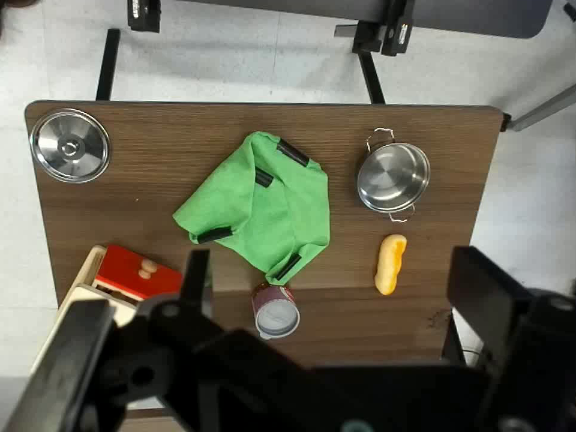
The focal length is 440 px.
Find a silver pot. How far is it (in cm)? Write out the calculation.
Position in the image: (395, 170)
Endpoints: (374, 210), (406, 143)
Apparent span = √((406 − 374)² + (210 − 143)²) = 74 px
True span ≈ 10.1 cm
Depth = focal length × true span ÷ apparent span = 440 × 10.1 ÷ 74 = 60.1 cm
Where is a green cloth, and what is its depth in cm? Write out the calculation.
Position in the image: (275, 215)
Endpoints: (217, 167), (313, 256)
Apparent span = √((313 − 217)² + (256 − 167)²) = 131 px
True span ≈ 19.3 cm
Depth = focal length × true span ÷ apparent span = 440 × 19.3 ÷ 131 = 64.8 cm
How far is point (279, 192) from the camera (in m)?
0.606
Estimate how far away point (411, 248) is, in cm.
67.1
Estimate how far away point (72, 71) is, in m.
1.240
